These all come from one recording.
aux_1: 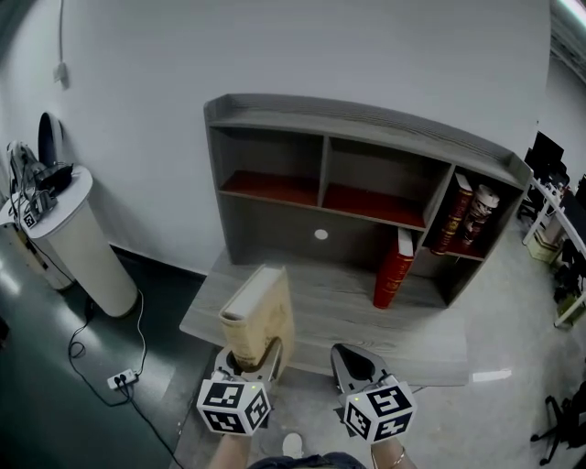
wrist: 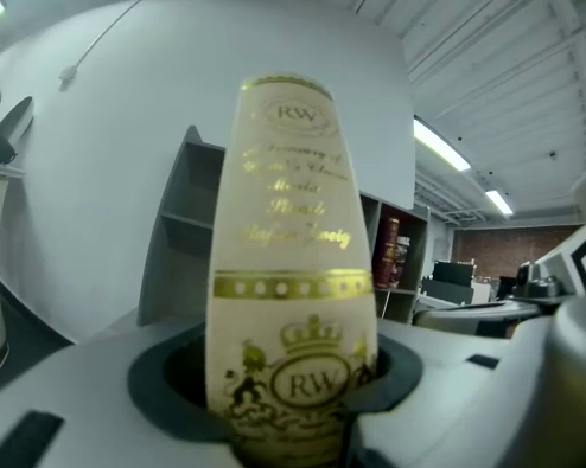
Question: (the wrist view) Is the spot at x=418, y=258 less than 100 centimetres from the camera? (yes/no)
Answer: Yes

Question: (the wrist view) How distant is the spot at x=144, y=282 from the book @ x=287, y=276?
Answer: 51.5 centimetres

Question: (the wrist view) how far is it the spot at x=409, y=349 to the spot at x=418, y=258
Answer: 71.1 centimetres

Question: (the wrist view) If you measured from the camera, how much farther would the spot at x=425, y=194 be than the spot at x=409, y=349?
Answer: 334.9 centimetres

